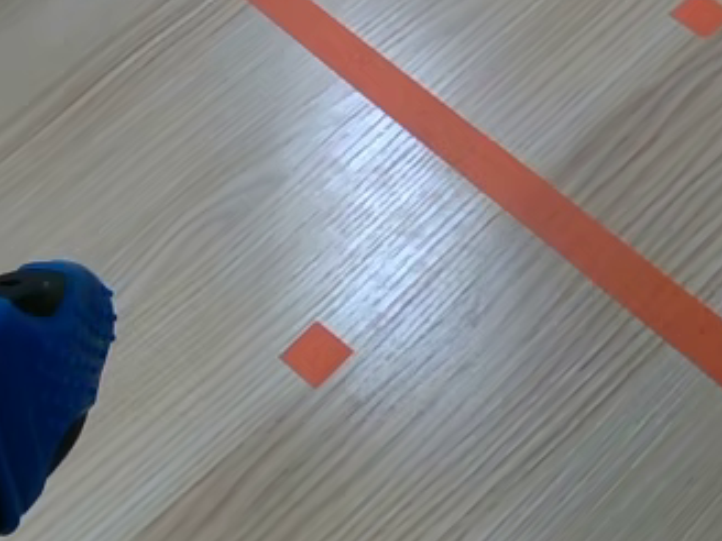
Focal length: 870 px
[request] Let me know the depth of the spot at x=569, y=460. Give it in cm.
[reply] 29.5
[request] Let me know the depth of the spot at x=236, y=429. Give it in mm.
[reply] 318
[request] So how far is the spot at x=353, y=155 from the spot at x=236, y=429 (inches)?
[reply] 4.8
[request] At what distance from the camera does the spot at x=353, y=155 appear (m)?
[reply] 0.359
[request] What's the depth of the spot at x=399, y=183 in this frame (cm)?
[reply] 35.0
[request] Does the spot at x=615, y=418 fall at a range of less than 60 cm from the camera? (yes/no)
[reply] yes
